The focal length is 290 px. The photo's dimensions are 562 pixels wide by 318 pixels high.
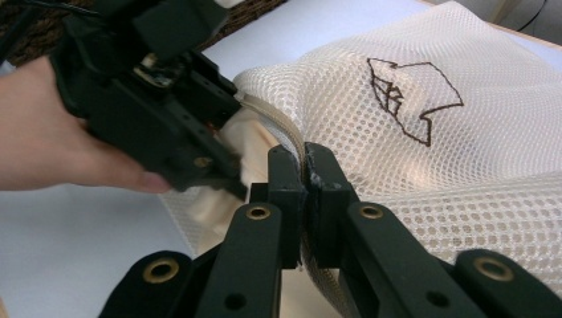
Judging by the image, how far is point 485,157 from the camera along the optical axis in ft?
0.744

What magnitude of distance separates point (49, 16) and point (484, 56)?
1.275 feet

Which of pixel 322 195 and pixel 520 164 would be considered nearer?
pixel 322 195

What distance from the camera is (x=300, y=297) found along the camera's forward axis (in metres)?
0.179

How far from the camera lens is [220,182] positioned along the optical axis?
0.157 meters

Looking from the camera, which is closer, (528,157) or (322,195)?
(322,195)

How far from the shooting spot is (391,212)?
0.073 meters

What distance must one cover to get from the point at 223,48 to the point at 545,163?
12.81 inches

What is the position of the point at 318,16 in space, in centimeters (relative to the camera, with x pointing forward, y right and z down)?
(35.4, 4.8, -17.7)

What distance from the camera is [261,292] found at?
0.051 metres

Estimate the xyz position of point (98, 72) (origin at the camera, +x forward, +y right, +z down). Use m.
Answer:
(0.118, -0.075, -0.036)

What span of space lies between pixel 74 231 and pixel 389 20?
37.9 cm

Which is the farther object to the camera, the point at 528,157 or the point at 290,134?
the point at 528,157

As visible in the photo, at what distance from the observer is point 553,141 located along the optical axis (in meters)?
0.237

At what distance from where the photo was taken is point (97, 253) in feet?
0.702

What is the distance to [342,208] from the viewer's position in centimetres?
8.0

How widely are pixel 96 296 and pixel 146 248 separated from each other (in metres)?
0.043

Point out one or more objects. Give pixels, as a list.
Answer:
- dark line drawing (407, 96)
